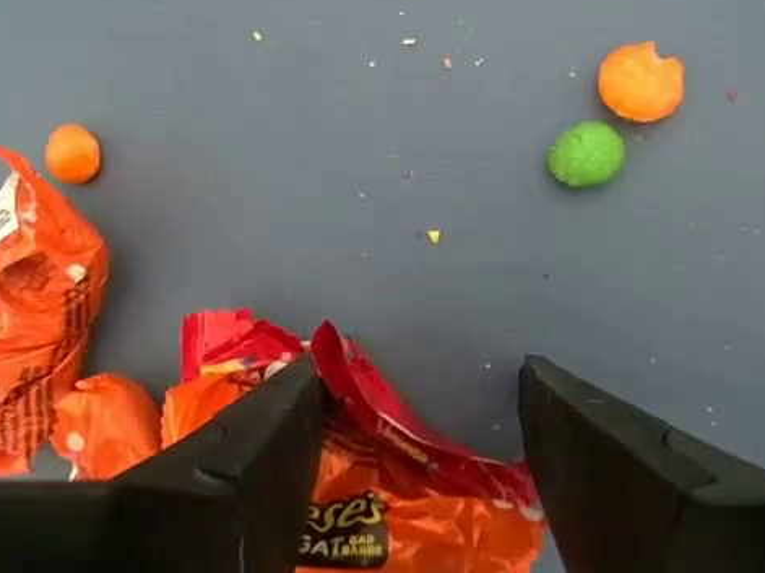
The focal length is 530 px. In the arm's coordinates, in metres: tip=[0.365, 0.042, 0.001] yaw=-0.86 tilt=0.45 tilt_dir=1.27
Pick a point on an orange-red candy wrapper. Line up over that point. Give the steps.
Orange-red candy wrapper: at (4, 338)
Where the gripper would land: (431, 369)
Gap right in the image ~ -0.088 m
Gap up in the image ~ 0.008 m
Image right, in the arm's axes = (cos(yaw), sin(yaw)) = (cos(-0.86), sin(-0.86)) = (0.652, -0.758)
Image up, in the arm's axes = (-sin(yaw), cos(yaw)) = (0.758, 0.652)
Move = gap right * image right + gap up * image up = -0.088 * (0.652, -0.758) + 0.008 * (0.758, 0.652) = (-0.051, 0.072) m
New position = tip + move = (0.365, 0.042) + (-0.051, 0.072) = (0.314, 0.114) m
Distance to move = sqrt((-0.051)**2 + 0.072**2) = 0.088 m
Lined up before moving (within 0.02 m)? 0.088 >= 0.02, so no
